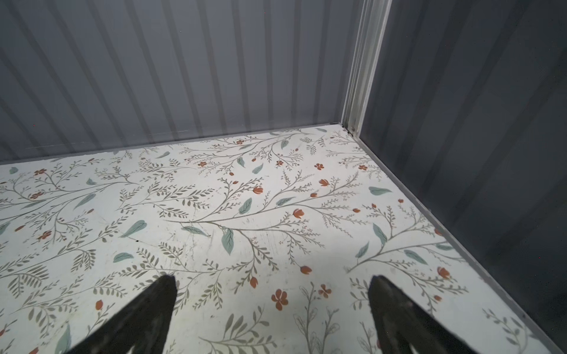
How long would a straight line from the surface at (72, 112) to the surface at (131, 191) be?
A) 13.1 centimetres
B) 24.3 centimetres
B
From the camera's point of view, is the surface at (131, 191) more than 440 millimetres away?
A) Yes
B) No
B
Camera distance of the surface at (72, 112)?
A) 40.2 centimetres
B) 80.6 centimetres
A
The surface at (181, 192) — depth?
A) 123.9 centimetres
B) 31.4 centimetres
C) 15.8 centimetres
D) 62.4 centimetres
B
